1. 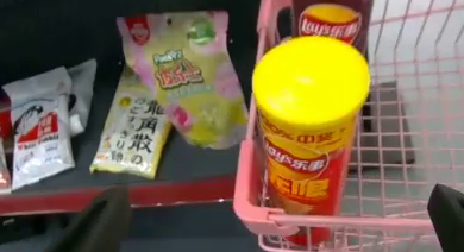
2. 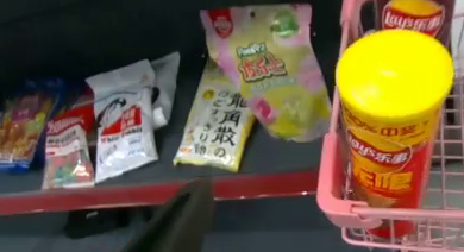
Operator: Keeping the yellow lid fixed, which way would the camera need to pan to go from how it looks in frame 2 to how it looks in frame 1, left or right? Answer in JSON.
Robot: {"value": "right"}
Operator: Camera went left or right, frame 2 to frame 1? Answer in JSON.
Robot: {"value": "right"}
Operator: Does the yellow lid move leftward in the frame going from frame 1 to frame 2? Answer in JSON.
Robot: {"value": "no"}
